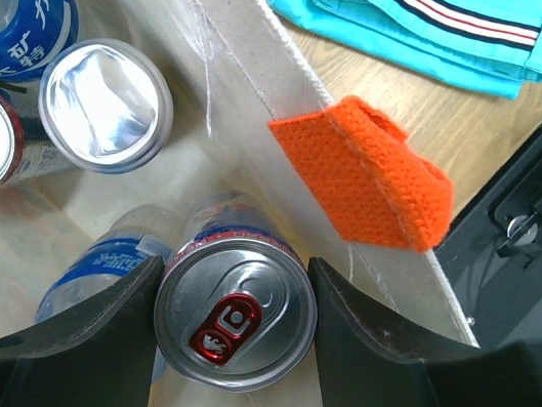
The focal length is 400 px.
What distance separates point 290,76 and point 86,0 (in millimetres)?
231

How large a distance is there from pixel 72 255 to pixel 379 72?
27.7 cm

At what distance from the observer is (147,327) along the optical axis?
11.4cm

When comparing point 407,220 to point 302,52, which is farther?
point 302,52

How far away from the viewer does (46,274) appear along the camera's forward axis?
8.72 inches

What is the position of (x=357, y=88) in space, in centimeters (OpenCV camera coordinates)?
(7.1, -9.5, 33.7)

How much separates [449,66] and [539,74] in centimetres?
6.6

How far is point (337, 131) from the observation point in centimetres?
9.6

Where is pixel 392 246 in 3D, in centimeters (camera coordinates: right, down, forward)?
(3.1, 1.1, 10.3)

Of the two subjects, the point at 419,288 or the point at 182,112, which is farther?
the point at 182,112

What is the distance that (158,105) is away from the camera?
170 millimetres

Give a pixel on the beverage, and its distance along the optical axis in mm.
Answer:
(235,316), 117 mm

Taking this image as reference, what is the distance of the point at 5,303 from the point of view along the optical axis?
171 mm

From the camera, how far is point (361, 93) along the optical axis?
33.8cm

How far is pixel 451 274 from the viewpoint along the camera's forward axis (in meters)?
0.381

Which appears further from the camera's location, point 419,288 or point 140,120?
point 140,120

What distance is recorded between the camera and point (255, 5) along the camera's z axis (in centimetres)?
9.3

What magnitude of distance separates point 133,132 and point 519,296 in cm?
39.7
